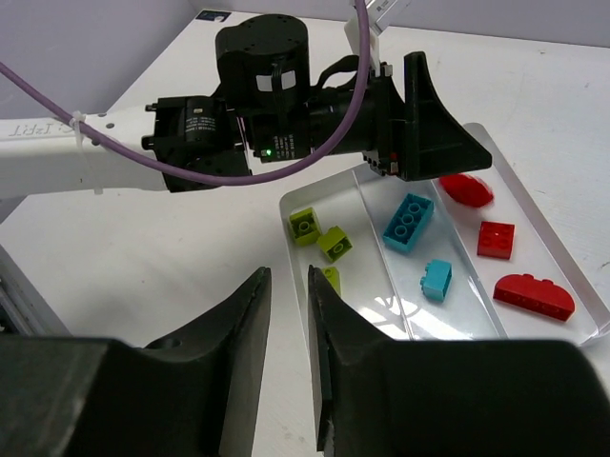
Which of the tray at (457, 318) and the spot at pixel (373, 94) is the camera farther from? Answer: The more distant is the tray at (457, 318).
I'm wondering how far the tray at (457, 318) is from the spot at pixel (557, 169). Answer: Somewhere around 8.1 inches.
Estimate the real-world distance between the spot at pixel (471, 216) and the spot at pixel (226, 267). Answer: roughly 12.4 inches
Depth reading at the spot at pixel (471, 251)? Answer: Estimated at 15.7 inches.
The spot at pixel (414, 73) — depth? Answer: Its depth is about 11.1 inches.
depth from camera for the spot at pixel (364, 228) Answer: Roughly 18.1 inches.
